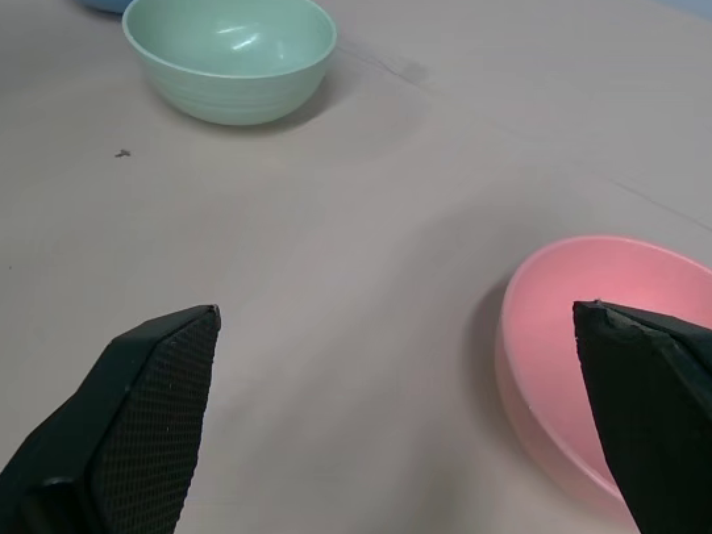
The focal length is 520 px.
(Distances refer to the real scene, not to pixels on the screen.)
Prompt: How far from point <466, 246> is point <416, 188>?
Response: about 0.052 metres

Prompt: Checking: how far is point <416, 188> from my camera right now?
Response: about 0.327 metres

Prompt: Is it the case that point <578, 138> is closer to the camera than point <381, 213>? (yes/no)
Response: no

